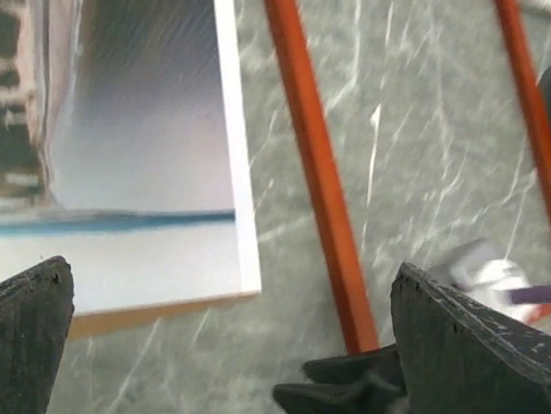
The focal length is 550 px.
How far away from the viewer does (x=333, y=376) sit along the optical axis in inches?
14.72

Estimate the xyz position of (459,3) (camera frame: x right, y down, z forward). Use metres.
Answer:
(0.202, -0.224, 0.604)

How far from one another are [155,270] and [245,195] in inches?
3.66

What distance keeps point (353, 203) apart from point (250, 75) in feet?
0.470

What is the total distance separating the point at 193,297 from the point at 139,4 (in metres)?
0.221

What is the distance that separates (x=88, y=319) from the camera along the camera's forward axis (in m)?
0.352

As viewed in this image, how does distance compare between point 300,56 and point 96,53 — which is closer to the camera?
point 96,53

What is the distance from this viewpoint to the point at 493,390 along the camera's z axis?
0.286 ft

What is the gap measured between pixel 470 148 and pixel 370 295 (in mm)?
209

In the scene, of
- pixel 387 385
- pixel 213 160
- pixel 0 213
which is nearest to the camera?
pixel 387 385

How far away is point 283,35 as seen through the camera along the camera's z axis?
45.4 centimetres

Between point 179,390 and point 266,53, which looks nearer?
point 179,390

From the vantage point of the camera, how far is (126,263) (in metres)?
0.370

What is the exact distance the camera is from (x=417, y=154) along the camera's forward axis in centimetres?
53.6

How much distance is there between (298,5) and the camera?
0.487 m

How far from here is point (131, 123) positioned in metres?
0.386

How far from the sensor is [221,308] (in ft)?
1.326

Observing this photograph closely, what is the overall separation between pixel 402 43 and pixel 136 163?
1.012ft

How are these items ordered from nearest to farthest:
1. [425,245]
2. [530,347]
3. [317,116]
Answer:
[530,347] < [317,116] < [425,245]

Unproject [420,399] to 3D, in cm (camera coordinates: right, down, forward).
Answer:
(3.3, 4.4, 12.5)

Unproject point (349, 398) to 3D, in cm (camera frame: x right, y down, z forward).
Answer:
(4.2, 10.8, 30.9)

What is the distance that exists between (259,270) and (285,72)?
6.61 inches

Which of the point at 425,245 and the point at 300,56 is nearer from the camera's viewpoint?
the point at 300,56
